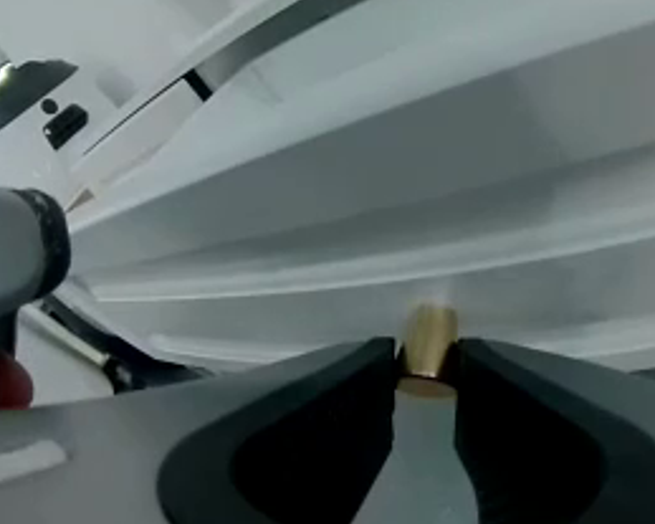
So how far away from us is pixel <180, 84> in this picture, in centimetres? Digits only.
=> 40.0
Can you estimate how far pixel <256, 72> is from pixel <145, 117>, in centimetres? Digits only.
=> 16.8
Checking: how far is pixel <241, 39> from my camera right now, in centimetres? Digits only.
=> 34.7
